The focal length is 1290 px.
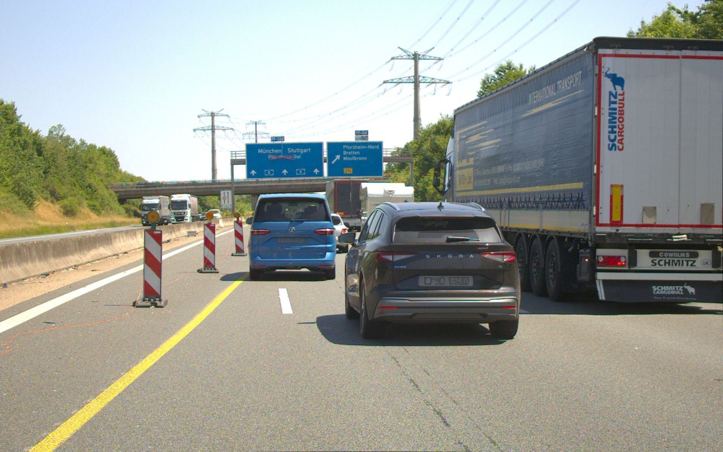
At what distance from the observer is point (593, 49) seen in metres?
18.3

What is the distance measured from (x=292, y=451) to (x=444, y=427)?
139 cm

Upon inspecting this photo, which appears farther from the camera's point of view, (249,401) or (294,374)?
(294,374)

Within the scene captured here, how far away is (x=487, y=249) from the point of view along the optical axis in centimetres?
1383

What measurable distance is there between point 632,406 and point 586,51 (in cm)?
1060

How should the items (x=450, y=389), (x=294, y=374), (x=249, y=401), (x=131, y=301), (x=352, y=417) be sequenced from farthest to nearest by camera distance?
(x=131, y=301)
(x=294, y=374)
(x=450, y=389)
(x=249, y=401)
(x=352, y=417)

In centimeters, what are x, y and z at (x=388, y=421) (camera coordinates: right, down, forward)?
(21, 143, 927)

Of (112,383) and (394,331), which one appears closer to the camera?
(112,383)

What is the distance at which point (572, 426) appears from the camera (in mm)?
9013

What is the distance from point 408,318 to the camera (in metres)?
13.9

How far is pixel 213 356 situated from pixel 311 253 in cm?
1391

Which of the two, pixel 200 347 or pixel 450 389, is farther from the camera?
pixel 200 347

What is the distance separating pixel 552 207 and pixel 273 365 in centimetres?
1057

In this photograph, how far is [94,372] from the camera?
11.9 meters

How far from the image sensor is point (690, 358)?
13.2 meters

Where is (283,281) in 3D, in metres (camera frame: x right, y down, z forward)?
(-1.57, 1.23, 26.74)

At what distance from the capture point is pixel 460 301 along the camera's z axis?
13.9m

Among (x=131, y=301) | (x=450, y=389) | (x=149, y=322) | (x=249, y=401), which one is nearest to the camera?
(x=249, y=401)

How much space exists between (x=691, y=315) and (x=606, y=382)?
7.72 m

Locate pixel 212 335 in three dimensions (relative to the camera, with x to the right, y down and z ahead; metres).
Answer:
(-1.74, 1.34, 15.34)

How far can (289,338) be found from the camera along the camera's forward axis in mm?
15121

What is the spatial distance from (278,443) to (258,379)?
124 inches

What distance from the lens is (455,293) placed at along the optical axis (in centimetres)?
1392
